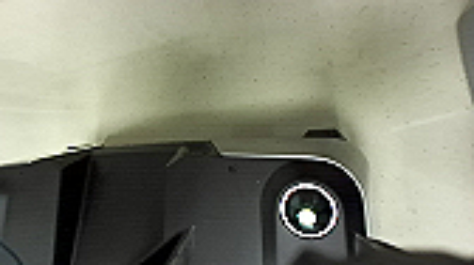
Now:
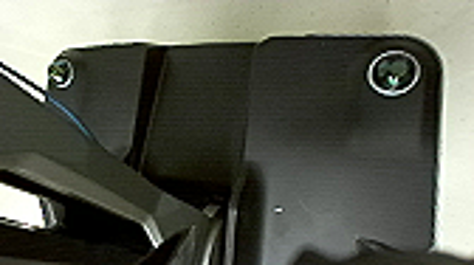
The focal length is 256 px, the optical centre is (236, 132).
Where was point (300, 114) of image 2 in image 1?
[214, 255]
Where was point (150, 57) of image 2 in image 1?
[68, 175]
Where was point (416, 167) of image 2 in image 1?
out of view
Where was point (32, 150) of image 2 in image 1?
out of view
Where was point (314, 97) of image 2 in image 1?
[227, 235]
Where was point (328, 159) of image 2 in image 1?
out of view
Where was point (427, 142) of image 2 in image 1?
out of view
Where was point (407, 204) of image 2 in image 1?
out of view
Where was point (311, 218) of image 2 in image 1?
out of view
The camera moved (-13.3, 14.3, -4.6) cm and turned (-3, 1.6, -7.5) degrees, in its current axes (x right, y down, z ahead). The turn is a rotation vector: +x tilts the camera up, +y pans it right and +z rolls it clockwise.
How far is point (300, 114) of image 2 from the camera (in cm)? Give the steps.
Same point in image 1: (214, 255)
Lens distortion: small
Without the rotation = (214, 255) rotated by (3, -1.6, 7.5) degrees = (193, 235)
Shift in y = 235 - 114 = 121 px
Pixels from centre = 235 - 132 = 103 px
Depth = (focal length × move down - pixels from centre × move ahead) / shift = (256 × 14.3 - 103 × (-4.6)) / 121 = (3660.8 - (-473.8)) / 121 = 4134.6 / 121 = 34.2 cm
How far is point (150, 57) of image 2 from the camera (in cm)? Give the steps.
Same point in image 1: (68, 175)
Lens distortion: small
Without the rotation = (68, 175) rotated by (3, -1.6, 7.5) degrees = (55, 139)
Shift in x = 55 - 150 = -95 px
Pixels from centre = 55 - 236 = -181 px
Depth = (focal length × move right - pixels from centre × move ahead) / shift = (256 × (-13.3) - (-181) × (-4.6)) / (-95) = (-3404.8 - 832.6) / (-95) = -4237.4 / (-95) = 44.6 cm
